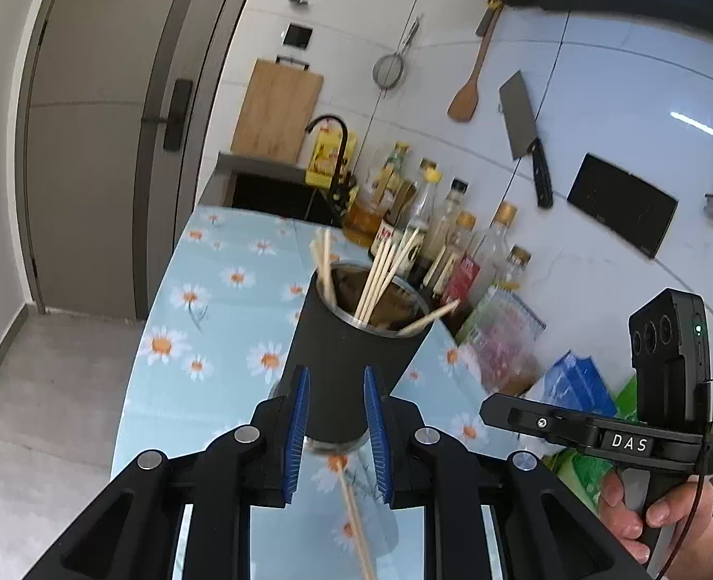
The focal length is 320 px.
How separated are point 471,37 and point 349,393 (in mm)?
869

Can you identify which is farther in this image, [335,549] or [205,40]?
[205,40]

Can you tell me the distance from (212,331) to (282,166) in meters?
0.91

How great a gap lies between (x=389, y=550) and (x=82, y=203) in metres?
1.50

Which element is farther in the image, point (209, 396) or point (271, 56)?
point (271, 56)

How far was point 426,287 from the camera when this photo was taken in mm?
630

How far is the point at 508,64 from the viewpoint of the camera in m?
0.50

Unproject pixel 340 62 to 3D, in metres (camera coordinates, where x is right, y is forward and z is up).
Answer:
(-0.048, 0.966, 0.830)

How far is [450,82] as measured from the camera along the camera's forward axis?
0.69 metres

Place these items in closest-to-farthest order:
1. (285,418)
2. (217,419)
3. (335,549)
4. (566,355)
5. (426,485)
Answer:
(426,485) < (285,418) < (335,549) < (217,419) < (566,355)

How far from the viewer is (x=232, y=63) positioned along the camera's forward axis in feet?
2.84

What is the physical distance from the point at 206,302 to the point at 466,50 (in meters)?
0.83

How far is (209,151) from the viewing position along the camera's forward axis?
1029mm

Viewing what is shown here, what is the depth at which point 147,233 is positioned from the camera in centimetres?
113.1

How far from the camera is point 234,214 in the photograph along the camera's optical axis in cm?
70.4

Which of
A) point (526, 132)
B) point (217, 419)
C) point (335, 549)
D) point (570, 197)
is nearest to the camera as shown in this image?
point (335, 549)

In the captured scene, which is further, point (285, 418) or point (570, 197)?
point (570, 197)

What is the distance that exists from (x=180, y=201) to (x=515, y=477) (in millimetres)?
1337

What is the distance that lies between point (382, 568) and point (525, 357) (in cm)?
31.3

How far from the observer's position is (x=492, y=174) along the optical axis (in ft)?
1.86

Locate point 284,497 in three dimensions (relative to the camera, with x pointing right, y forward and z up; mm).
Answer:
(-16, 64, -49)

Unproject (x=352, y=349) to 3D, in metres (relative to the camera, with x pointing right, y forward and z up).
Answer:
(-0.003, 0.230, -0.043)

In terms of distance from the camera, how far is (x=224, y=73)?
0.88 metres
